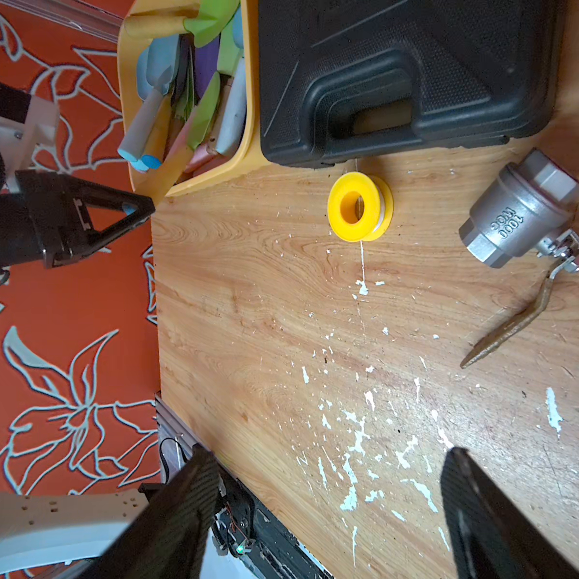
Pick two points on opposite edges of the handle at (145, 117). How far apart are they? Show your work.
Physical span ~ 11.3 cm
Edges: (126, 159), (159, 90)
Span in pixels = sqrt((159 - 126)**2 + (159 - 90)**2) = 76 px
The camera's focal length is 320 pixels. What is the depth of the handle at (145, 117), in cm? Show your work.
Distance from the camera = focal length * physical span / span in pixels = 320 * 11.3 / 76 = 47.6 cm
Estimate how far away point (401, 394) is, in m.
0.308
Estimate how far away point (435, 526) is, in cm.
29.8
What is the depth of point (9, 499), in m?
0.361
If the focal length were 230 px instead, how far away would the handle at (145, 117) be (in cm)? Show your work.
Distance from the camera = focal length * physical span / span in pixels = 230 * 11.3 / 76 = 34.2 cm
